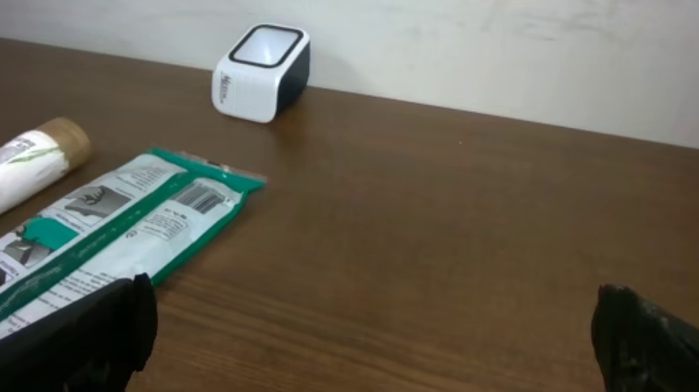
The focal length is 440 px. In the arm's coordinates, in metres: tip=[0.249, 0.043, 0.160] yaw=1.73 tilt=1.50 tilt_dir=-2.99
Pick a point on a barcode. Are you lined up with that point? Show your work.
Barcode: pixel (199, 196)
Going straight down, the gripper lands: below the picture
Gap right in the picture: about -0.130 m
Gap up in the picture: about 0.241 m
Picture right, in the arm's axes = (cos(yaw), sin(yaw)) = (cos(1.73), sin(1.73)) = (-0.159, 0.987)
Picture up, in the arm's axes = (-sin(yaw), cos(yaw)) = (-0.987, -0.159)
Move = gap right * picture right + gap up * picture up = -0.130 * (-0.159, 0.987) + 0.241 * (-0.987, -0.159) = (-0.217, -0.167) m
Target = tip + move = (0.249, 0.043) + (-0.217, -0.167) = (0.032, -0.124) m
Distance to move = sqrt((-0.217)^2 + (-0.167)^2) = 0.274 m
Lined up (within 0.02 m)? 0.274 >= 0.02, so no
